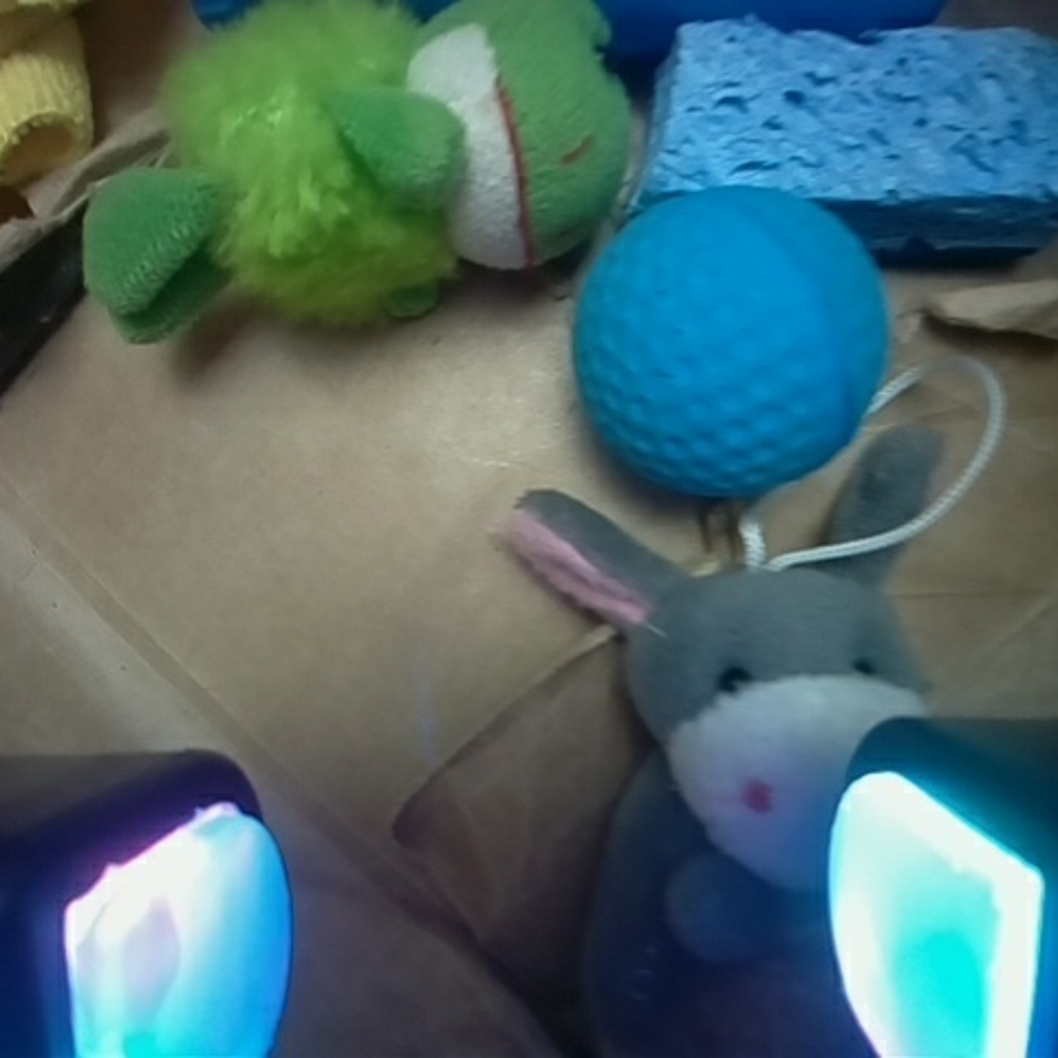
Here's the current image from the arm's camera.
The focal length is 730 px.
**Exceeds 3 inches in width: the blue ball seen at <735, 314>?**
no

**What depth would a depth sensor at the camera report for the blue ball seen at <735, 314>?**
3.1 inches

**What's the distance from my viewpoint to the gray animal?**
3.5 inches

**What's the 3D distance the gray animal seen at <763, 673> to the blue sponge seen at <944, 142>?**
3.0 inches

